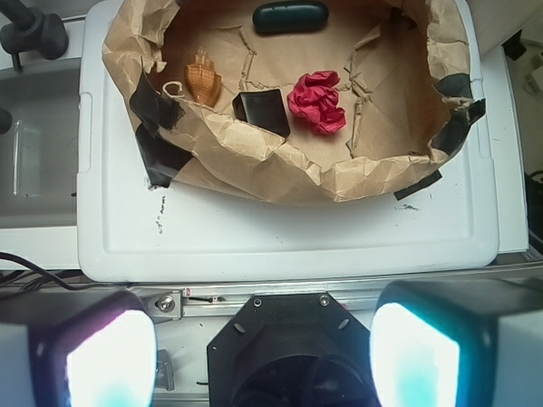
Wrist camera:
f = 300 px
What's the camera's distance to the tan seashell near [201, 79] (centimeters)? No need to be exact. I'd estimate 27 cm.
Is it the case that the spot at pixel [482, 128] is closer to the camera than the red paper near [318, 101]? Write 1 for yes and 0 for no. 0
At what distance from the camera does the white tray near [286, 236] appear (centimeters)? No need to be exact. Close to 29 cm.
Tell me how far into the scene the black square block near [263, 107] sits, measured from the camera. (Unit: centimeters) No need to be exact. 27 cm, roughly.
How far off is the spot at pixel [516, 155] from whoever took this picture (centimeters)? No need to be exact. Its depth is about 31 cm.
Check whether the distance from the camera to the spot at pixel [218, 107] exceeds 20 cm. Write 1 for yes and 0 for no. 1
